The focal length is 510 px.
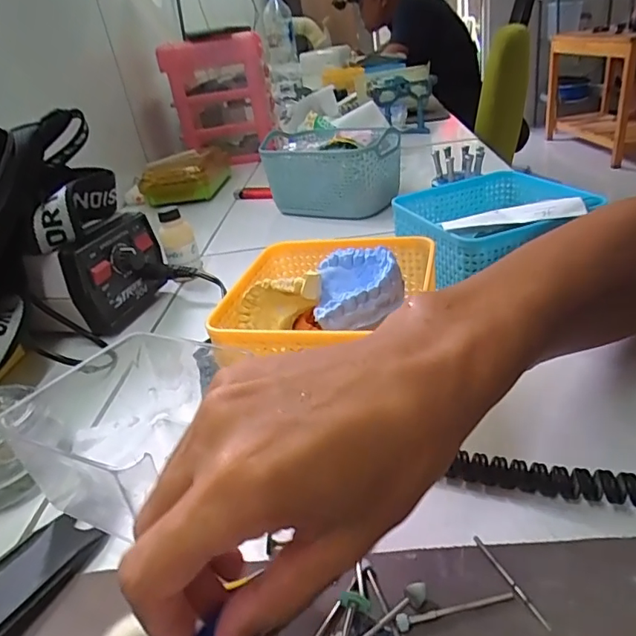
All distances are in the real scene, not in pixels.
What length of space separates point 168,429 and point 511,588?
0.709 feet

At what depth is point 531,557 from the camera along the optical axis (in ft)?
0.690

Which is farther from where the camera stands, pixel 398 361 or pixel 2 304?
pixel 2 304

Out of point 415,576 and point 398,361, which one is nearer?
point 398,361

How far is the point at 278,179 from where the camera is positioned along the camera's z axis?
0.637 m

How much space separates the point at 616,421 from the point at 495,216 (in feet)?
0.542

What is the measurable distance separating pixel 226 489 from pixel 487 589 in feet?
0.417

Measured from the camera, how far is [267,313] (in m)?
0.345

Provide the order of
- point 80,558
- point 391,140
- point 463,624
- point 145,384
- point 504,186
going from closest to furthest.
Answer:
1. point 463,624
2. point 80,558
3. point 145,384
4. point 504,186
5. point 391,140

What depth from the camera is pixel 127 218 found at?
463 millimetres

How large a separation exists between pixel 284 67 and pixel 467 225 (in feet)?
5.160

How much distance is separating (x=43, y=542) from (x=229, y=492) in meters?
0.172

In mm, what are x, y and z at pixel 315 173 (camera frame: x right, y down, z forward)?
(-3, -169, 594)

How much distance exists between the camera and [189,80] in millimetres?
917

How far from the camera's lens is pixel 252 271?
37.0cm

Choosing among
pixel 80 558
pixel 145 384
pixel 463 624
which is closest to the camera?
pixel 463 624

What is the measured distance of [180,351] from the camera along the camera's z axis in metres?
0.307

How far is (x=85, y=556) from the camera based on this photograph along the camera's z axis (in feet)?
0.812

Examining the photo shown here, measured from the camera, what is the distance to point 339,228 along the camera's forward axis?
611 mm

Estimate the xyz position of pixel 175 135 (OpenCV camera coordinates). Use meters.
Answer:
(-0.288, -0.370, 1.040)

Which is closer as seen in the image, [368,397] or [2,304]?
[368,397]

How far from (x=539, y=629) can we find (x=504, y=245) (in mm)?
245

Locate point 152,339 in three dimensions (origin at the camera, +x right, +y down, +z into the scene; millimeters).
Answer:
(-101, 13, 314)
